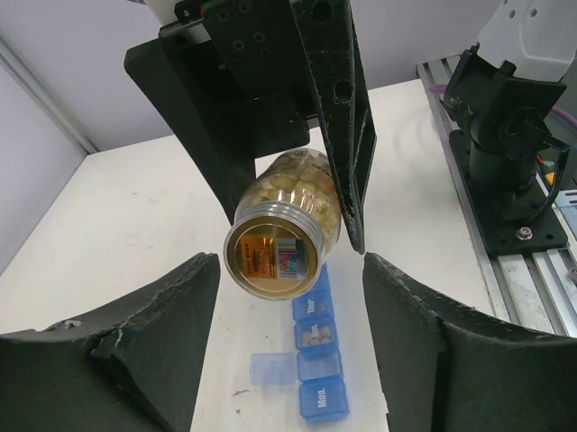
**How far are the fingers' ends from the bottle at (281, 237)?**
0.7 in

